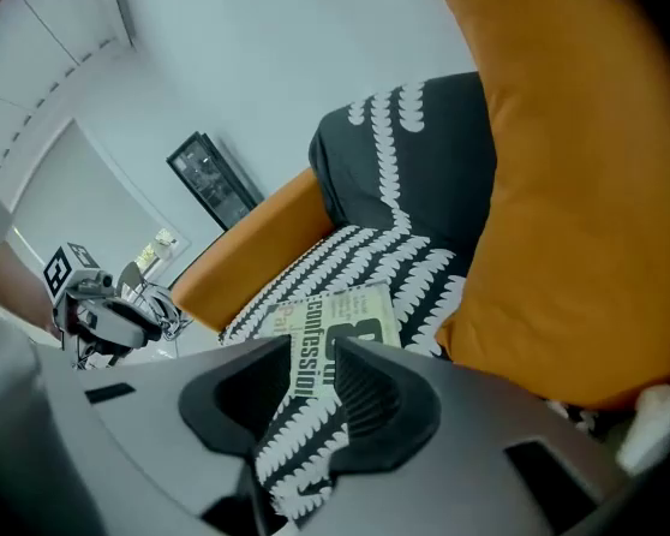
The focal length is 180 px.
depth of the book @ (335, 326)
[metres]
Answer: ~0.282 m
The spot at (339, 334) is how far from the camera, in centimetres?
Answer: ~26.9 cm
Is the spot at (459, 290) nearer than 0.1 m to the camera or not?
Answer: no
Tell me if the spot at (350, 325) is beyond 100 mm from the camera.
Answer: yes
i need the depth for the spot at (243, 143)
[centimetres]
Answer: ~88.5 cm
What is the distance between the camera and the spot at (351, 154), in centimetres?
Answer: ~38.1 cm
